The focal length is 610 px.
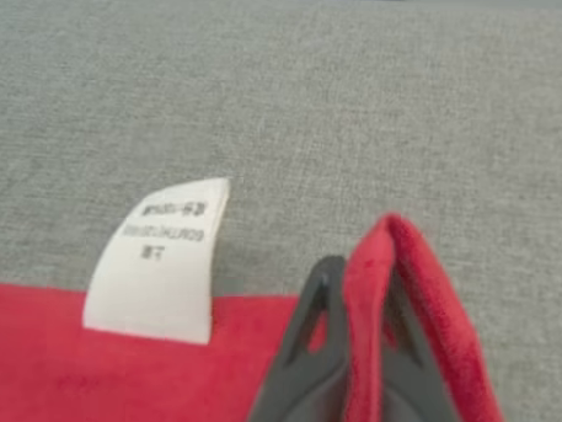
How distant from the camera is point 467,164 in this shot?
155 mm

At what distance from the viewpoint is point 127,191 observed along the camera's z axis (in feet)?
0.53

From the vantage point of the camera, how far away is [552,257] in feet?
0.43

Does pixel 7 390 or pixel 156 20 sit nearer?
pixel 7 390

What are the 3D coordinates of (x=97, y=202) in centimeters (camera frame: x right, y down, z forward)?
(-4.6, -0.2, 15.8)

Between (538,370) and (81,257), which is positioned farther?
(81,257)

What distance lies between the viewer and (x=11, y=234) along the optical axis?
6.04 inches

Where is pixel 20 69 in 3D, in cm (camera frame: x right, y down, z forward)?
(-8.4, -4.6, 20.7)

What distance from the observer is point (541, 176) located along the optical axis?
0.489 ft

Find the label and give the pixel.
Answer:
(159, 265)

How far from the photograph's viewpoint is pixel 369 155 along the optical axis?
6.31 inches

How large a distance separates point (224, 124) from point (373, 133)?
0.140 feet

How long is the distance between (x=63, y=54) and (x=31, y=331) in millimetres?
114

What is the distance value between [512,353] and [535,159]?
0.06 metres

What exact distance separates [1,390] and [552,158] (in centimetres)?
14.0

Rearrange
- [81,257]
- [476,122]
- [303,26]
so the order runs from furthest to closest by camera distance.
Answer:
[303,26], [476,122], [81,257]

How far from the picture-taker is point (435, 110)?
0.17 m

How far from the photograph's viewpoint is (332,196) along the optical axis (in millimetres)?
151
